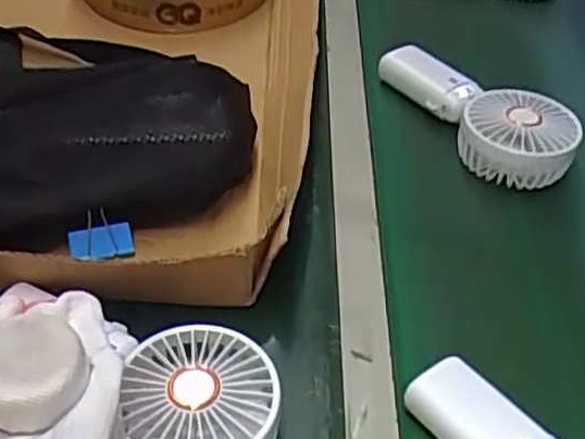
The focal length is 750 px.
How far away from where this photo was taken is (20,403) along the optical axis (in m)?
0.26

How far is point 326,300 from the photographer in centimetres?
48.7

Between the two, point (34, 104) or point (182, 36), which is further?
point (182, 36)

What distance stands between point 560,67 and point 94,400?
2.325ft

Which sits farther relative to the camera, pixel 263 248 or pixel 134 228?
pixel 134 228

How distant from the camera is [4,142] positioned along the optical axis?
46.7 cm

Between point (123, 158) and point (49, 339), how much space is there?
241mm

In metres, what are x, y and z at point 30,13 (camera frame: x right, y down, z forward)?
(-0.251, -0.198, 0.708)

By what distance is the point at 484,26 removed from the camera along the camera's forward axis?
33.00 inches

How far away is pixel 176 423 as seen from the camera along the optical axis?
1.272ft

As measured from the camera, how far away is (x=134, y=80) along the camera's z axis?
1.726 ft

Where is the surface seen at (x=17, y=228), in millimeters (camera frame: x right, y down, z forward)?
(-177, 6, 471)

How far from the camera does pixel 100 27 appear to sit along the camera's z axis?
0.67 metres

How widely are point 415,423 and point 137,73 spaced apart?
0.30 metres

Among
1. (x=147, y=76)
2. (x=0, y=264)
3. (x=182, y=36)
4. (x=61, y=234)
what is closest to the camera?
(x=0, y=264)

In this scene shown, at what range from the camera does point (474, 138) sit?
0.59 meters

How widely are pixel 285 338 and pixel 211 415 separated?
0.336 feet

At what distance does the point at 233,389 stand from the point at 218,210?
0.523ft

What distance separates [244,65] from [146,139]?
227 mm

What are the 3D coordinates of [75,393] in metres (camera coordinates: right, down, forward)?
(-0.082, 0.066, 0.278)

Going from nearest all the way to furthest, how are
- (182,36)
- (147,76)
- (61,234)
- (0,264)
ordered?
(0,264)
(61,234)
(147,76)
(182,36)

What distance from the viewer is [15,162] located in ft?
1.53

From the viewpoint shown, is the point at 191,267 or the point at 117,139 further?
the point at 117,139
